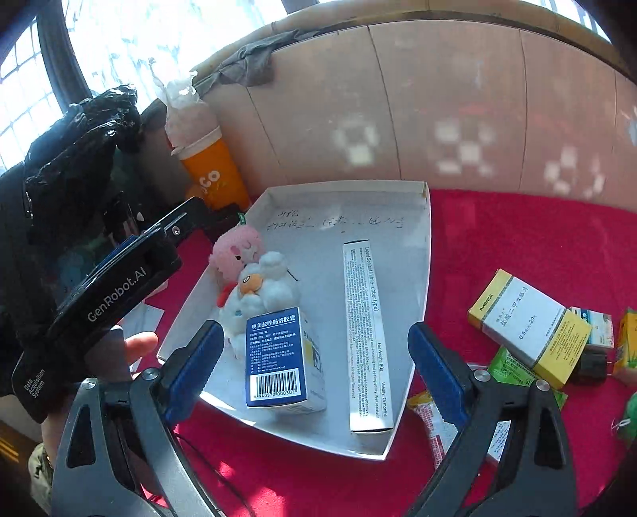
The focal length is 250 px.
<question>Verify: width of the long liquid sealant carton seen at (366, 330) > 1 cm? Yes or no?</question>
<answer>Yes.</answer>
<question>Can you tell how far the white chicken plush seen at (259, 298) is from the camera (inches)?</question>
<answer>8.5 in.</answer>
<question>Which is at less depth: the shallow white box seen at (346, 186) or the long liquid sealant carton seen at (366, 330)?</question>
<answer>The long liquid sealant carton.</answer>
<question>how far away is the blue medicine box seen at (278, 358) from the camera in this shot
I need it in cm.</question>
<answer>17.4 cm.</answer>
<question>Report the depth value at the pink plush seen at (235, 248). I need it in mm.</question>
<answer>287 mm.</answer>
